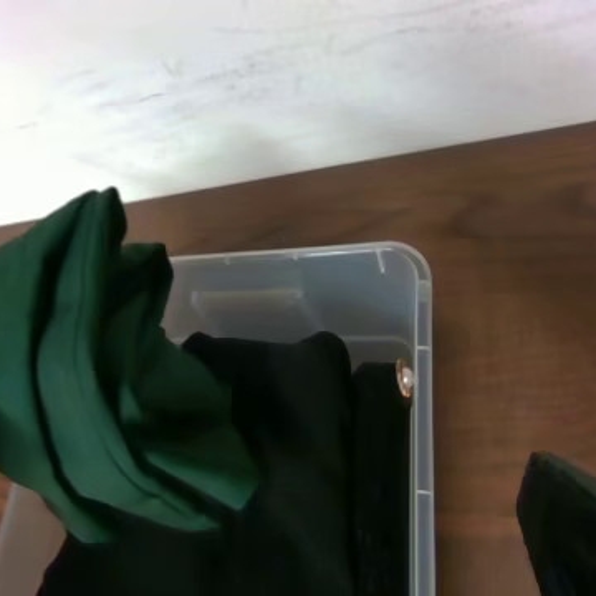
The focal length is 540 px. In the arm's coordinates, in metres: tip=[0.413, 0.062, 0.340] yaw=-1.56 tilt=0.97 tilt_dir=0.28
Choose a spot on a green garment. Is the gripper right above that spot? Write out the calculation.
Green garment: pixel (62, 386)
Spot straight below the gripper: (409, 551)
Error right in the image ≈ -0.114 m
Error up in the image ≈ 0.055 m
Image right, in the arm's axes = (cos(yaw), sin(yaw)) = (cos(-1.56), sin(-1.56)) = (0.011, -1.000)
Image up, in the arm's axes = (-sin(yaw), cos(yaw)) = (1.000, 0.011)
Move = error right × image right + error up × image up = -0.114 × (0.011, -1.000) + 0.055 × (1.000, 0.011) = (0.054, 0.115) m
New position = tip + move = (0.413, 0.062) + (0.054, 0.115) = (0.467, 0.177) m
Length of the move = √(0.054² + 0.115²) = 0.127 m
Lined up (within 0.02 m)? 0.127 ≥ 0.02, so no
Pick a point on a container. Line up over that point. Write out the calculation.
Container: pixel (348, 290)
Spot straight below the gripper: (409, 551)
Error right in the image ≈ -0.026 m
Error up in the image ≈ 0.176 m
Image right, in the arm's axes = (cos(yaw), sin(yaw)) = (cos(-1.56), sin(-1.56)) = (0.011, -1.000)
Image up, in the arm's axes = (-sin(yaw), cos(yaw)) = (1.000, 0.011)
Move = error right × image right + error up × image up = -0.026 × (0.011, -1.000) + 0.176 × (1.000, 0.011) = (0.176, 0.028) m
New position = tip + move = (0.413, 0.062) + (0.176, 0.028) = (0.589, 0.090) m
Length of the move = √(0.176² + 0.028²) = 0.178 m
Lined up before the move (within 0.02 m)? 0.178 ≥ 0.02, so no
